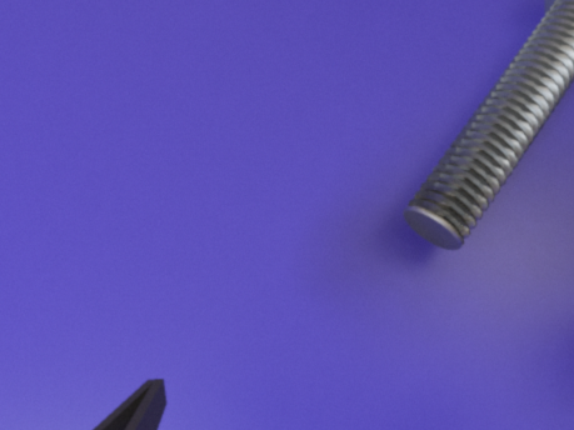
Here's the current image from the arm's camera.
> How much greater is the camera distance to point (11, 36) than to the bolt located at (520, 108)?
1.7 in
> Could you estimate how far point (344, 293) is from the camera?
5.7 in
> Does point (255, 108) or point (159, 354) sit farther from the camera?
Point (255, 108)
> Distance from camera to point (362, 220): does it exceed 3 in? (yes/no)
Yes
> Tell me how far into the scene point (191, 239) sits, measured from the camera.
5.9 in
